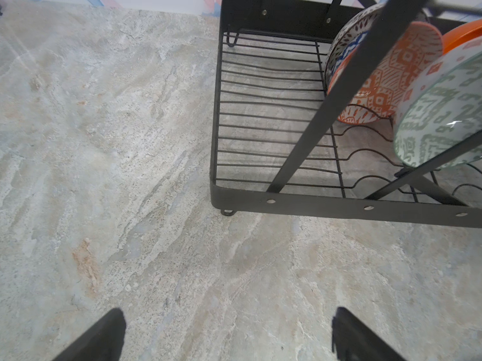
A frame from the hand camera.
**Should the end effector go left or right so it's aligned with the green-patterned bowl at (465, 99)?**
Right.

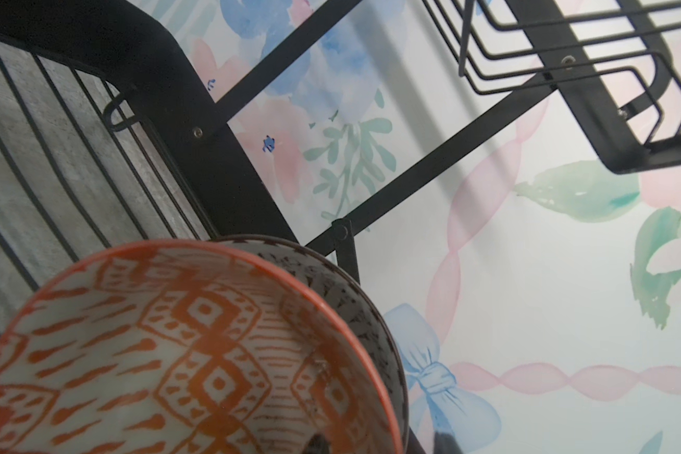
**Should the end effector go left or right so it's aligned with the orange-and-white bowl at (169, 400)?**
Left.

